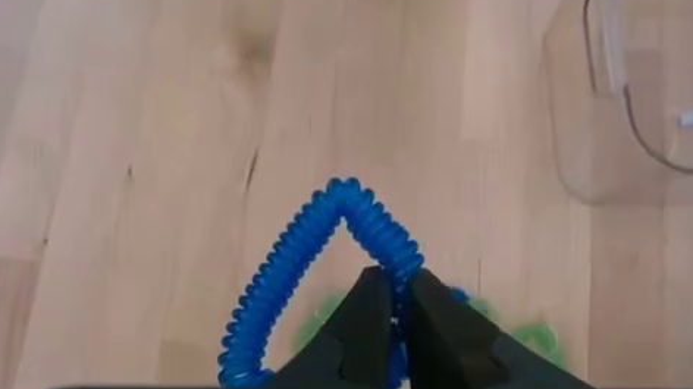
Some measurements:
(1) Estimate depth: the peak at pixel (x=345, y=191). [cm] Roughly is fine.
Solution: 11 cm.
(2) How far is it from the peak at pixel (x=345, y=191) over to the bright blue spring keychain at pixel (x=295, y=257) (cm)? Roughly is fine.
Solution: 2 cm.
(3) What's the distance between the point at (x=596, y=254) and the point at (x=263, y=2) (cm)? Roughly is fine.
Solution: 32 cm.
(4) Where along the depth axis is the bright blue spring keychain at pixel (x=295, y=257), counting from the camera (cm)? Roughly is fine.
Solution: 10 cm.
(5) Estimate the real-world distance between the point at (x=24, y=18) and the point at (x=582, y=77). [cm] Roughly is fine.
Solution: 44 cm.
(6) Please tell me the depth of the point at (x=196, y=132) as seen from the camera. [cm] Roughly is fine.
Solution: 36 cm.
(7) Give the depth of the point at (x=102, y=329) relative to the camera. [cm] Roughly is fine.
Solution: 32 cm.
